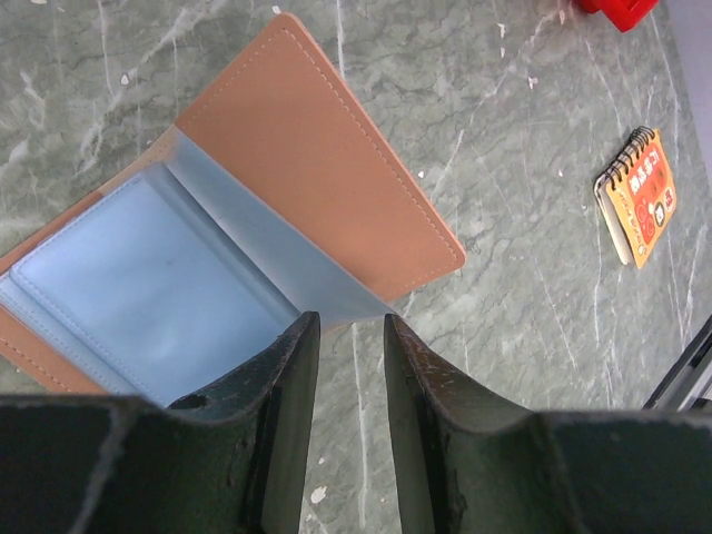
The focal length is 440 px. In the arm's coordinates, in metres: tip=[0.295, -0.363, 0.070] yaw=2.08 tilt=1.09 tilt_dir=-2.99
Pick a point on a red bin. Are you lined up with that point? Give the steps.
Red bin: pixel (634, 16)
Where the gripper would land if lowered vertically: (290, 323)
Error right in the image ≈ 0.243 m
Error up in the image ≈ 0.217 m
Image right, in the arm's axes = (cos(yaw), sin(yaw)) = (cos(2.08), sin(2.08)) = (-0.487, 0.873)
Image up, in the arm's axes = (-sin(yaw), cos(yaw)) = (-0.873, -0.487)
Move = error right × image right + error up × image up = 0.243 × (-0.487, 0.873) + 0.217 × (-0.873, -0.487) = (-0.308, 0.106) m
Goal = tip + move = (0.295, -0.363) + (-0.308, 0.106) = (-0.013, -0.257) m
Length of the move = √((-0.308)² + 0.106²) = 0.326 m
Lined up (within 0.02 m)? 0.326 ≥ 0.02, so no
